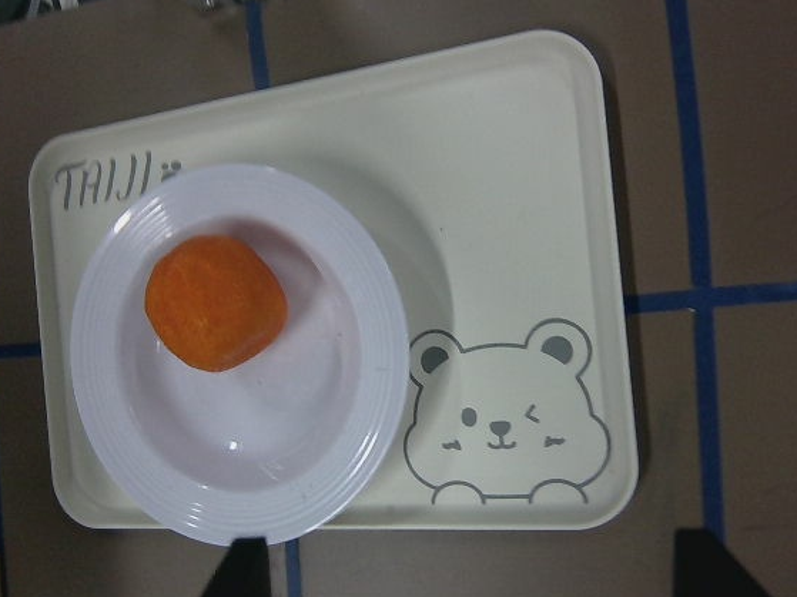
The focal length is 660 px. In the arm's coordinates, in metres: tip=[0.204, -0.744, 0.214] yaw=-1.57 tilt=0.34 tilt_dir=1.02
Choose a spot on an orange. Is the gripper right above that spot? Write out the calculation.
Orange: pixel (217, 307)
Going straight down, the gripper lands at: (555, 435)
Gap right in the picture ≈ -0.168 m
Gap up in the picture ≈ 0.073 m
Picture right, in the arm's axes = (cos(yaw), sin(yaw)) = (cos(-1.57), sin(-1.57)) = (0.001, -1.000)
Picture up, in the arm's axes = (-sin(yaw), cos(yaw)) = (1.000, 0.001)
Move = gap right * picture right + gap up * picture up = -0.168 * (0.001, -1.000) + 0.073 * (1.000, 0.001) = (0.073, 0.168) m
Target = tip + move = (0.204, -0.744) + (0.073, 0.168) = (0.277, -0.576) m
Distance to move = sqrt(0.073^2 + 0.168^2) = 0.183 m
Lined up (within 0.02 m)? 0.183 >= 0.02, so no
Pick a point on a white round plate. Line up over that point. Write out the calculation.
White round plate: pixel (258, 449)
Going straight down, the gripper lands at: (555, 435)
Gap right in the picture ≈ -0.182 m
Gap up in the picture ≈ -0.011 m
Picture right, in the arm's axes = (cos(yaw), sin(yaw)) = (cos(-1.57), sin(-1.57)) = (0.001, -1.000)
Picture up, in the arm's axes = (-sin(yaw), cos(yaw)) = (1.000, 0.001)
Move = gap right * picture right + gap up * picture up = -0.182 * (0.001, -1.000) + (-0.011) * (1.000, 0.001) = (-0.011, 0.182) m
Target = tip + move = (0.204, -0.744) + (-0.011, 0.182) = (0.193, -0.562) m
Distance to move = sqrt((-0.011)^2 + 0.182^2) = 0.182 m
Lined up before the move (within 0.02 m)? 0.182 >= 0.02, so no
